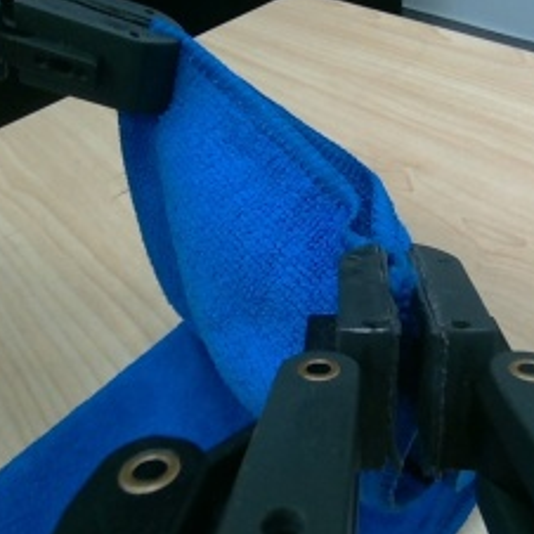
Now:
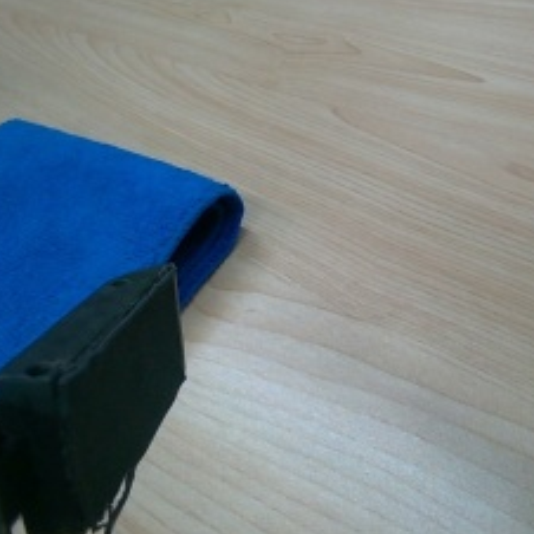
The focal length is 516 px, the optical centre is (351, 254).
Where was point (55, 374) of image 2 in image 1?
on the gripper
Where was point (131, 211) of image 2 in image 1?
hidden
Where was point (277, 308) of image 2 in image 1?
out of view
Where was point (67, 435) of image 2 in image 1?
on the gripper
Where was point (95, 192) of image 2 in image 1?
hidden
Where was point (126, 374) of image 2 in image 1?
on the gripper
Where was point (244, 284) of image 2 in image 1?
out of view
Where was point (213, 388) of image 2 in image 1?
out of view
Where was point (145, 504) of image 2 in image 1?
out of view
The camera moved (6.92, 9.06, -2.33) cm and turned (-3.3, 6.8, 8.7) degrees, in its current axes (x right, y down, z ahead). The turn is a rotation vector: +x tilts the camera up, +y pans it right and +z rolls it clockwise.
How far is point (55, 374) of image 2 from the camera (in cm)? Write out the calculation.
Same point in image 1: it moves with the camera, so can't triangulate
Depth ≈ 5.9 cm
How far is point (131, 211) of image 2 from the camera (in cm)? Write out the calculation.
Same point in image 1: hidden, so can't triangulate
Depth ≈ 18.8 cm
